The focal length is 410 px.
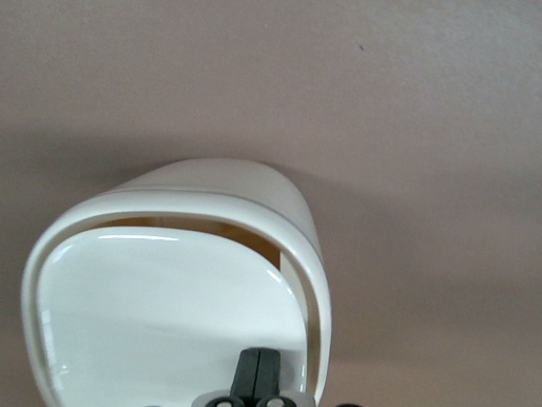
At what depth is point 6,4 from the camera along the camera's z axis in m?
0.263

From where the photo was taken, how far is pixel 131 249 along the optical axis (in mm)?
154

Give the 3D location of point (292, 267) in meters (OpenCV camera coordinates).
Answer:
(0.008, 0.025, 0.155)

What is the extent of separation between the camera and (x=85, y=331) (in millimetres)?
165

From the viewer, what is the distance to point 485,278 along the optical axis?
0.294 m

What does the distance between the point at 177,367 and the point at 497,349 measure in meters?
0.267

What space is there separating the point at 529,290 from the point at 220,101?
265 mm

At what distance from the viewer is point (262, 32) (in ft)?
0.848

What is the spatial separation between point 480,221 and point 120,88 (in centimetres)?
26.3

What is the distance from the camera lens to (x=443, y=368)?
0.317m

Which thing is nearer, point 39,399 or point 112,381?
point 112,381

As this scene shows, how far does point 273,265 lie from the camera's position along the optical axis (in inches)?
6.13

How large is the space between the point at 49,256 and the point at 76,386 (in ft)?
0.195

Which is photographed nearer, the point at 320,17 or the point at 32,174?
the point at 320,17

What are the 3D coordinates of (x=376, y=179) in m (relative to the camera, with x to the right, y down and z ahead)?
(0.073, -0.016, 0.279)

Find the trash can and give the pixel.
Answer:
(295, 217)

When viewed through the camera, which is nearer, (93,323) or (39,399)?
(93,323)

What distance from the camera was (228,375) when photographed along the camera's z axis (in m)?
0.165
